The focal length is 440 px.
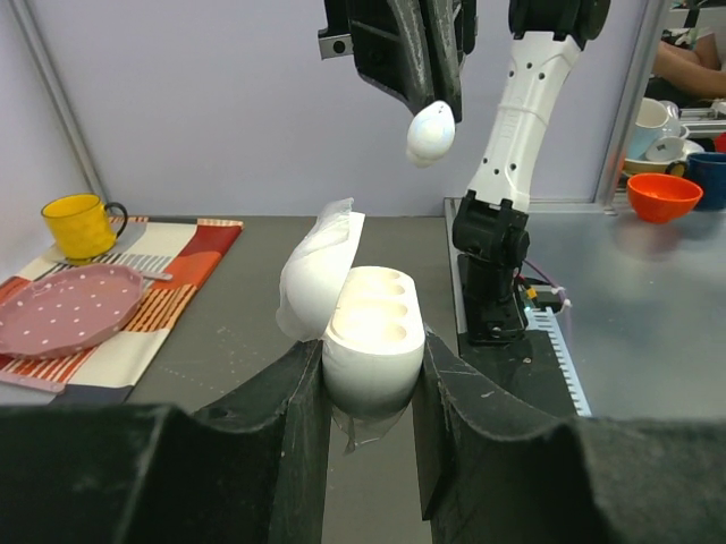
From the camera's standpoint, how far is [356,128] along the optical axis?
810 mm

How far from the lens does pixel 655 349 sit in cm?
53.3

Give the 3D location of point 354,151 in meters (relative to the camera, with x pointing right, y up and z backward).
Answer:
(-0.027, 0.229, -0.835)

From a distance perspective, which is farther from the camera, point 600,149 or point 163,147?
point 163,147

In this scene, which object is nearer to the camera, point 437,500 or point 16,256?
point 437,500

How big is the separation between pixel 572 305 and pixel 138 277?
632 millimetres

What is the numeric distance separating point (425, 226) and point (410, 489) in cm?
49.3

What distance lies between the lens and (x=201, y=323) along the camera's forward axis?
1.982 feet

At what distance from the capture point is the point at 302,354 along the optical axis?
110mm

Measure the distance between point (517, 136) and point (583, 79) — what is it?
342 mm

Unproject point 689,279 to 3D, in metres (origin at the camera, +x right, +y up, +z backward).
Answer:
(0.469, -0.010, -0.642)

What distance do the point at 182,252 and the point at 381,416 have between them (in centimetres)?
72.6

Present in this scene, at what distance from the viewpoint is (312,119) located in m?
0.81

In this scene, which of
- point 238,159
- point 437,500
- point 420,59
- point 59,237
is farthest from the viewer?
point 238,159

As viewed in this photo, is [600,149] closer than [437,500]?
No

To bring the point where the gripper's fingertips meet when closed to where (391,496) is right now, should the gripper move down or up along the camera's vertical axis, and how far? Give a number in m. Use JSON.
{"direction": "down", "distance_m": 0.185}

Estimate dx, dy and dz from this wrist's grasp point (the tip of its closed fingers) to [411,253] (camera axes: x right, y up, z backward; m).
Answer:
(0.069, 0.051, -0.583)

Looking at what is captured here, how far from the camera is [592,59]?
70.9 cm

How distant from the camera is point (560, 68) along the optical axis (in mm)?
478

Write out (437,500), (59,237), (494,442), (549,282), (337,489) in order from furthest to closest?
(59,237) > (549,282) > (337,489) > (437,500) > (494,442)

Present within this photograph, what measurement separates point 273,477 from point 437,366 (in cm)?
5.4

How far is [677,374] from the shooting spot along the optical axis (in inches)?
19.69

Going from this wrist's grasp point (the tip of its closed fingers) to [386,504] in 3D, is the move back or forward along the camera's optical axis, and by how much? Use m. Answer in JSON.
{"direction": "forward", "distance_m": 0.245}

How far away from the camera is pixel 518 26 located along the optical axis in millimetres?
484

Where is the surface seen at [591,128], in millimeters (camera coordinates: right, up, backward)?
(392, 254, -772)

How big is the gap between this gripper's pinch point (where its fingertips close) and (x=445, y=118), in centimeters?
7.7

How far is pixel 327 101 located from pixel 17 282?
581 millimetres
